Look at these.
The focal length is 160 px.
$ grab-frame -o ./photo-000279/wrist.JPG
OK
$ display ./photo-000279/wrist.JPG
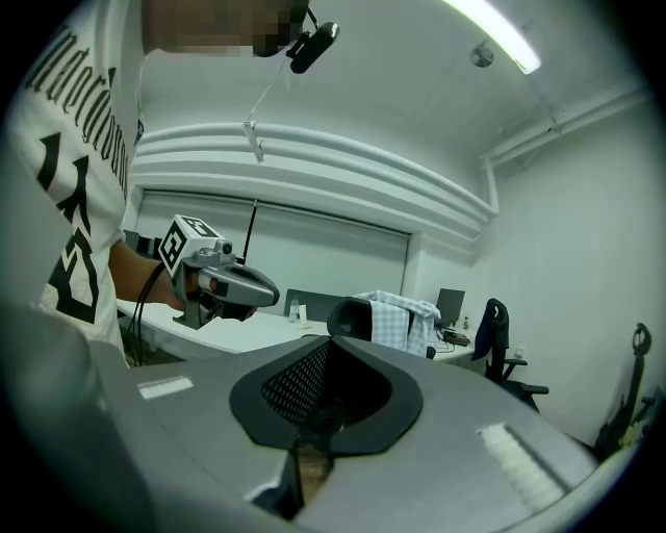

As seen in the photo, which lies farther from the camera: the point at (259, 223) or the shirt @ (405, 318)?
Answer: the point at (259, 223)
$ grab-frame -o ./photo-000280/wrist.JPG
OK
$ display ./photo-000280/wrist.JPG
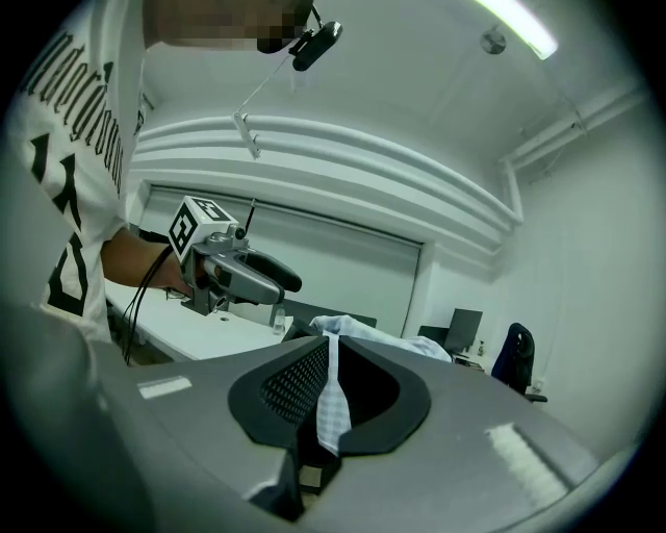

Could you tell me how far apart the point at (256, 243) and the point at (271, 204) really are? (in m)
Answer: Approximately 0.39 m.
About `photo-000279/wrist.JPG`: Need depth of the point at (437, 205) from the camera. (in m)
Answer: 1.48 m from the camera.
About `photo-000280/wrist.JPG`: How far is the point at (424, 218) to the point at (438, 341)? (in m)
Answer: Looks like 1.16 m.
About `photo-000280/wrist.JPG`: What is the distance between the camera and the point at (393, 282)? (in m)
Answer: Around 1.46 m.
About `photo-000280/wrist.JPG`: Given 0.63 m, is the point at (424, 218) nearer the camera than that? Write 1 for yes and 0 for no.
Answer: 0
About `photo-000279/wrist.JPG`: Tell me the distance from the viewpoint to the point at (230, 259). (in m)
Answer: 0.22 m or so.
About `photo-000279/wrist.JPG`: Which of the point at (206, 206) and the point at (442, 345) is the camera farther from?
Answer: The point at (206, 206) is the farther one.
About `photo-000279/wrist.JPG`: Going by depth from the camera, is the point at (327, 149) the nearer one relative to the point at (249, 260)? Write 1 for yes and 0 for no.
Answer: 1
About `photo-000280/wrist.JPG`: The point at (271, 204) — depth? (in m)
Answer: Depth: 1.37 m.
